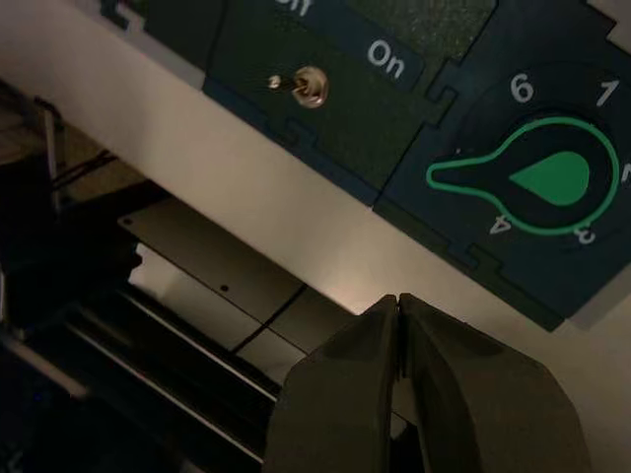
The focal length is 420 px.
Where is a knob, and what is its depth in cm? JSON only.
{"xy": [562, 176], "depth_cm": 14.3}
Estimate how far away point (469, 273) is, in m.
0.191
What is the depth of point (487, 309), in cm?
29.3
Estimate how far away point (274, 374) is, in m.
0.500
